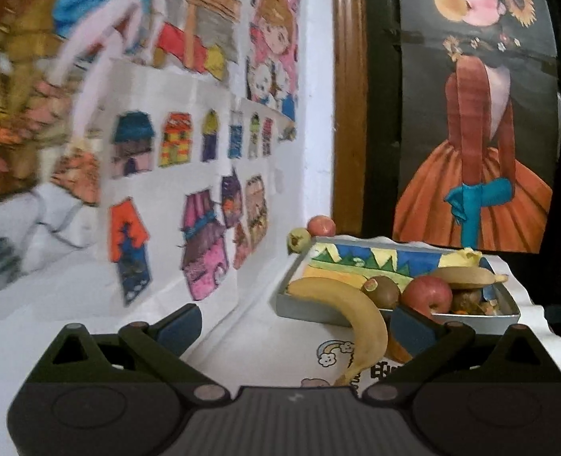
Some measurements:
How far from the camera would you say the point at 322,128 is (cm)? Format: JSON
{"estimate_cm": 67.1}
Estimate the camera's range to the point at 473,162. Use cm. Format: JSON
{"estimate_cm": 76.4}
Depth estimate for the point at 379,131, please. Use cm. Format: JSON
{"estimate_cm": 82.5}
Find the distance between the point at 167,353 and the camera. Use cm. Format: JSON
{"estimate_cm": 7.6}
